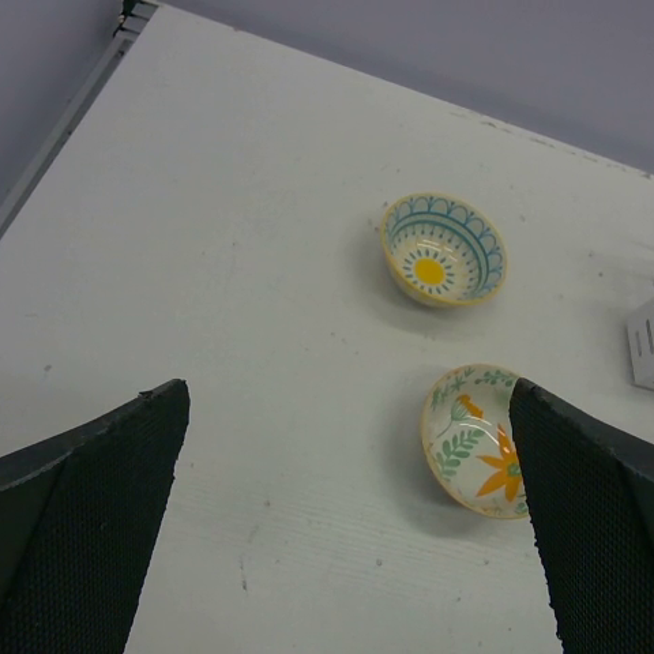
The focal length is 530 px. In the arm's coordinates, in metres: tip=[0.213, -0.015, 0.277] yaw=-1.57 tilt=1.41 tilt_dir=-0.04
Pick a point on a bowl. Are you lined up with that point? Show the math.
Bowl: at (443, 248)
Going straight down, the gripper lands at: (261, 564)
Offset right in the image: about 0.147 m
Offset up in the image: about 0.294 m
Image right, in the arm's axes = (cos(yaw), sin(yaw)) = (cos(-1.57), sin(-1.57)) = (0.001, -1.000)
Image up, in the arm's axes = (-sin(yaw), cos(yaw)) = (1.000, 0.001)
Move = offset right * image right + offset up * image up = 0.147 * (0.001, -1.000) + 0.294 * (1.000, 0.001) = (0.294, -0.147) m
New position = tip + move = (0.213, -0.015) + (0.294, -0.147) = (0.507, -0.162) m
Distance to move = sqrt(0.294^2 + (-0.147)^2) = 0.329 m
Lined up (within 0.02 m)? 0.329 >= 0.02, so no
